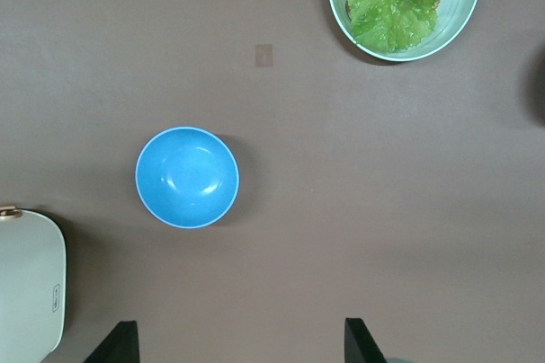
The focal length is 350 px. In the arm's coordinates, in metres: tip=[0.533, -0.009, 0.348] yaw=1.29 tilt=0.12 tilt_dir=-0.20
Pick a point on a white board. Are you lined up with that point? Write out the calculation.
White board: pixel (16, 313)
Spot straight below the gripper: (255, 185)
Gap right in the image ≈ -0.292 m
Gap up in the image ≈ -0.129 m
Image right, in the arm's axes = (cos(yaw), sin(yaw)) = (cos(1.29), sin(1.29)) = (0.277, 0.961)
Image up, in the arm's axes = (-sin(yaw), cos(yaw)) = (-0.961, 0.277)
Move = gap right × image right + gap up × image up = -0.292 × (0.277, 0.961) + (-0.129) × (-0.961, 0.277) = (0.043, -0.316) m
Target = tip + move = (0.533, -0.009) + (0.043, -0.316) = (0.576, -0.325) m
Distance to move = √(0.043² + (-0.316)²) = 0.319 m
Lined up (within 0.02 m)? 0.319 ≥ 0.02, so no
